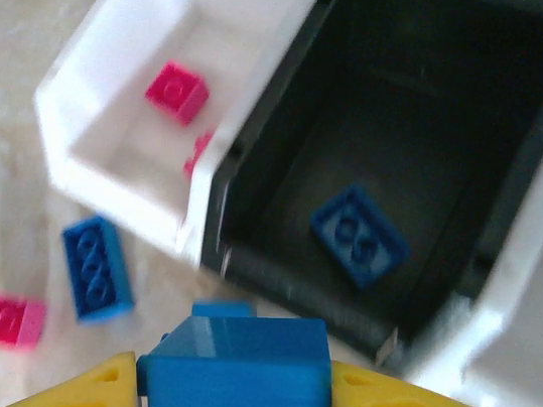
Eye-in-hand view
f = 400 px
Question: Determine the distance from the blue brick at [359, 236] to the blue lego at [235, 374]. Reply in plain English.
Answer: It comes to 15.7 cm.

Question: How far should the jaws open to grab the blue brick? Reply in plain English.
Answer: It measures about 3.4 cm.

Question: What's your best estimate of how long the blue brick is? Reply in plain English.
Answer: My estimate is 5.0 cm.

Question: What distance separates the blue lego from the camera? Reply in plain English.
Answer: Around 8.1 cm.

